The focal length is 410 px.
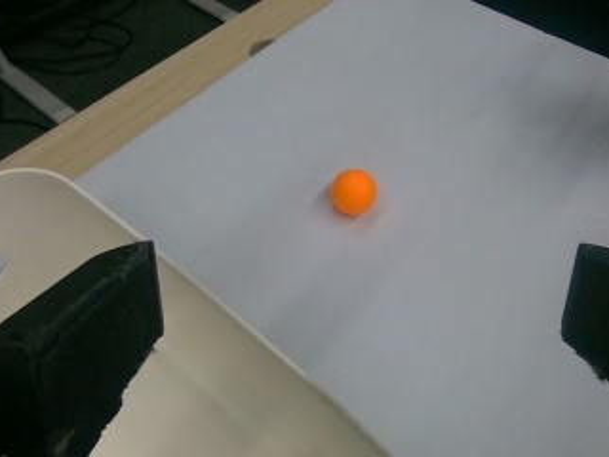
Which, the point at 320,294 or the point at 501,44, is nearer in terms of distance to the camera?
the point at 320,294

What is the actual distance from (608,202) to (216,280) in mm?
375

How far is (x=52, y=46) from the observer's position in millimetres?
1582

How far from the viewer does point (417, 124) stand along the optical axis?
443 millimetres

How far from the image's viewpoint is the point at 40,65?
1522 millimetres

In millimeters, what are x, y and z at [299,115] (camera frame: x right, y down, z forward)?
(-5, -124, 454)

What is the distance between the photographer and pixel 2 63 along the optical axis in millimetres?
1410

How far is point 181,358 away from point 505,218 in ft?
0.998

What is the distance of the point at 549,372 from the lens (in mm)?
301

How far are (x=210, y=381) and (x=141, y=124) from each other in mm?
306

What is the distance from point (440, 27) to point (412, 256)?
35.4 cm

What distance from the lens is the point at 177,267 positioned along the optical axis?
18.4 centimetres

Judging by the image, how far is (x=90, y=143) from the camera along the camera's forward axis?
0.456 m

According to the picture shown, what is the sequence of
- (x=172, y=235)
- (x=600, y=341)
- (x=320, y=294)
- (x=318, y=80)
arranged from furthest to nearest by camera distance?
(x=318, y=80) → (x=172, y=235) → (x=320, y=294) → (x=600, y=341)

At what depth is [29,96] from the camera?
137.9 cm

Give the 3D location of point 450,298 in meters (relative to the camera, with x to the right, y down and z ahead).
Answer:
(0.121, 0.057, 0.335)

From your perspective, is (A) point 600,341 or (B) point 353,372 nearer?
(A) point 600,341

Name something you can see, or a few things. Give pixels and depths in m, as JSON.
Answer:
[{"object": "ball", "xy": [354, 191], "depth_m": 0.348}]
